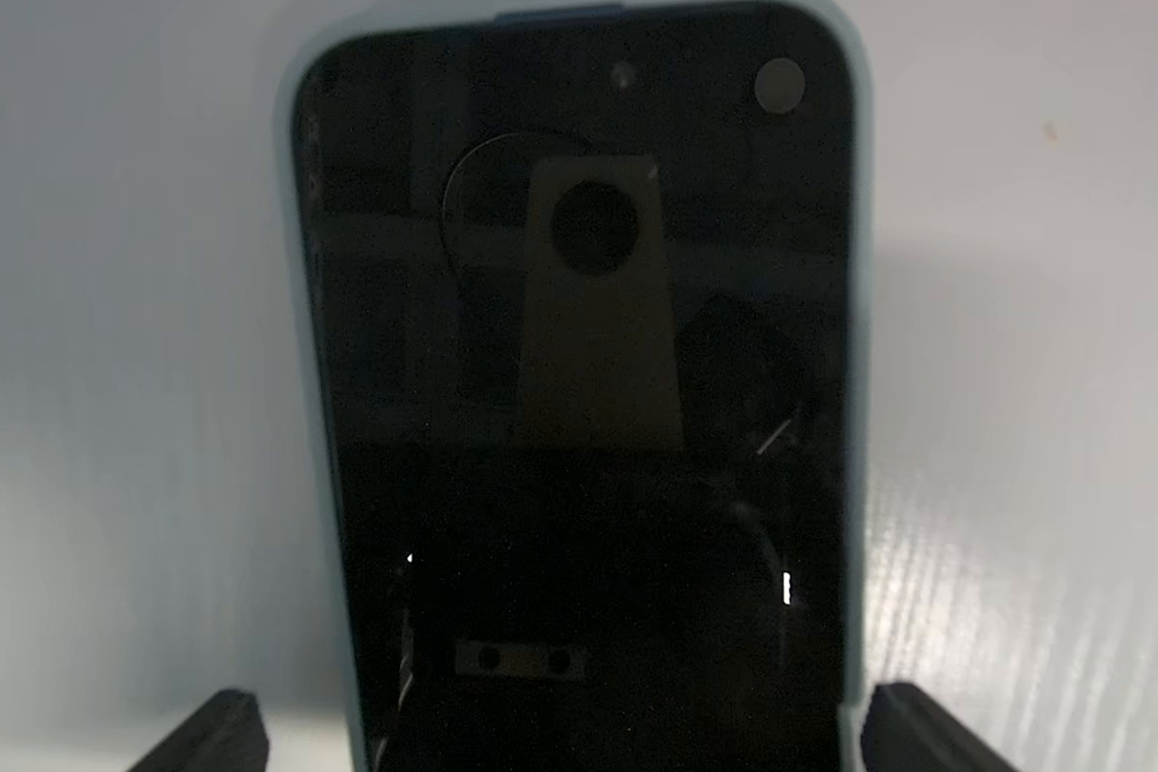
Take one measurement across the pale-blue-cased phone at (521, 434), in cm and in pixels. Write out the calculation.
True size: about 7.0 cm
Opposite edges: (327, 436), (847, 431)
Size in the image = sqrt((847 - 327)^2 + (436 - 431)^2) = 520 px
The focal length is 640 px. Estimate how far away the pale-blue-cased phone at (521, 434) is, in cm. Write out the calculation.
Depth = focal length * true size / size in the image = 640 * 7.0 / 520 = 8.6 cm
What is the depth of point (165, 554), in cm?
10.0
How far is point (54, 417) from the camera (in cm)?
9.7
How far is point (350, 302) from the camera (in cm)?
8.5
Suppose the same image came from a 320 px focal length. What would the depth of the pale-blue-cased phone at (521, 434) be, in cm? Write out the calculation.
Depth = focal length * true size / size in the image = 320 * 7.0 / 520 = 4.3 cm
